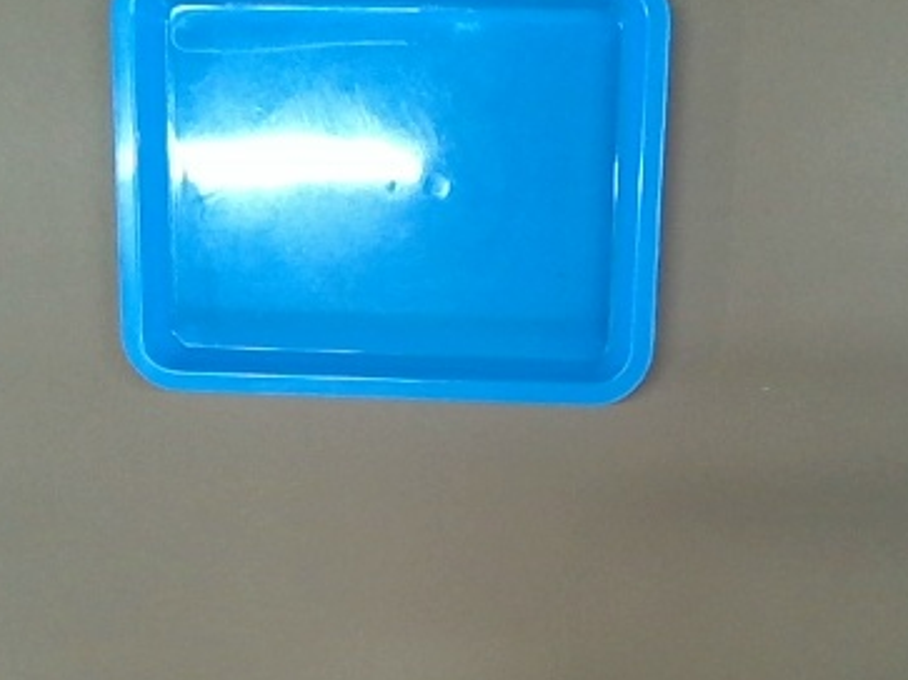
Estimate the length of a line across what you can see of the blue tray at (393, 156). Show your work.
True size ≈ 33.2 cm
Edges: (118, 173), (661, 180)
Size in pixels = sqrt((661 - 118)^2 + (180 - 173)^2) = 543 px
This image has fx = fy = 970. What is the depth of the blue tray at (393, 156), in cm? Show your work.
Distance = focal length * true size / size in pixels = 970 * 33.2 / 543 = 59.3 cm
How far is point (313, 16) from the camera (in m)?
0.595
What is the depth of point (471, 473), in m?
0.639
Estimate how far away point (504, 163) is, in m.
0.607
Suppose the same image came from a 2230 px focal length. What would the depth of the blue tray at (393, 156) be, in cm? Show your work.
Distance = focal length * true size / size in pixels = 2230 * 33.2 / 543 = 136.3 cm
